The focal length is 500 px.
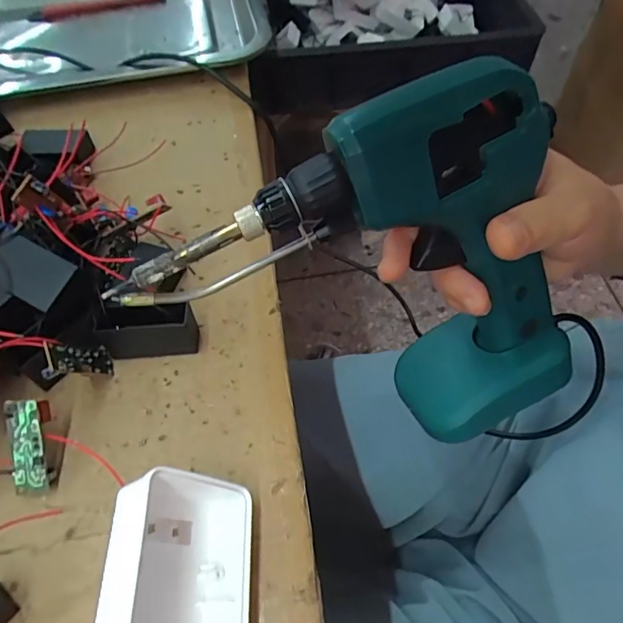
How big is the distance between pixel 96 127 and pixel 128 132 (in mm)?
36

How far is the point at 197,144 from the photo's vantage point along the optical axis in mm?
391

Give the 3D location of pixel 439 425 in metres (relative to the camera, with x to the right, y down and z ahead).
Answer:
(0.069, 0.061, 0.266)

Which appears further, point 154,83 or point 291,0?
point 291,0

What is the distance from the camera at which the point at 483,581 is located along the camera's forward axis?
0.395m

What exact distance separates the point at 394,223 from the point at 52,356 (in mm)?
174

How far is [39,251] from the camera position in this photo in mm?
259

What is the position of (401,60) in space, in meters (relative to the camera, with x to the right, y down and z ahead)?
(0.158, -0.439, 0.865)

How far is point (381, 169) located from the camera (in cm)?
18.8

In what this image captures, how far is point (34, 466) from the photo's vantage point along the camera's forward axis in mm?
236

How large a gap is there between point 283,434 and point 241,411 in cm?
2.6

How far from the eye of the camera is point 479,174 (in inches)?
8.22

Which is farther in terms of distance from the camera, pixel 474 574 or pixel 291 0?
pixel 291 0

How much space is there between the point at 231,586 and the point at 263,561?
2.0 centimetres

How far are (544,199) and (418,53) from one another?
2.564ft

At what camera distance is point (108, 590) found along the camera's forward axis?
18.5 cm

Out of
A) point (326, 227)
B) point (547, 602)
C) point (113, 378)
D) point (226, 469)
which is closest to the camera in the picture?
point (326, 227)

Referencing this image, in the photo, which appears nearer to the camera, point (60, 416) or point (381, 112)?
point (381, 112)

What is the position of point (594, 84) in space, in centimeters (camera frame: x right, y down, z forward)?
(80.5, -64.6, 141.1)

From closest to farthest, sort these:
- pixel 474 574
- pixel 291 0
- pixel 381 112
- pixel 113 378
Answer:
pixel 381 112 → pixel 113 378 → pixel 474 574 → pixel 291 0

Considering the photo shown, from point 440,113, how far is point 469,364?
143mm

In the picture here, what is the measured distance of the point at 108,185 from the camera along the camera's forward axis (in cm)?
35.2

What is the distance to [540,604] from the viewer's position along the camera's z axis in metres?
0.344
